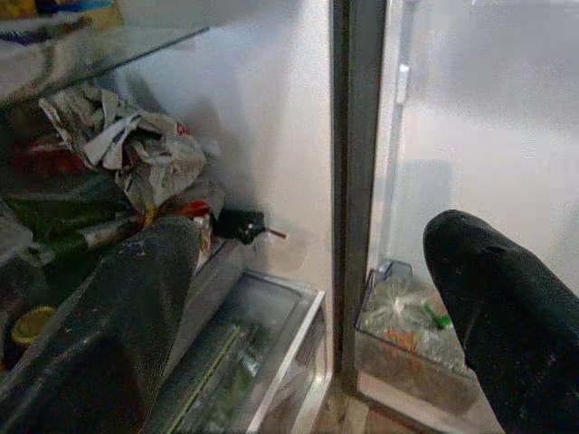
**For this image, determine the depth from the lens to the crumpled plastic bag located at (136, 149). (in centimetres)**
38.8 cm

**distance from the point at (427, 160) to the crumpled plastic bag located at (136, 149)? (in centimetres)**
29.8 cm

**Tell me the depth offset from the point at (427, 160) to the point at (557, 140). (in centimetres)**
-6.3 cm

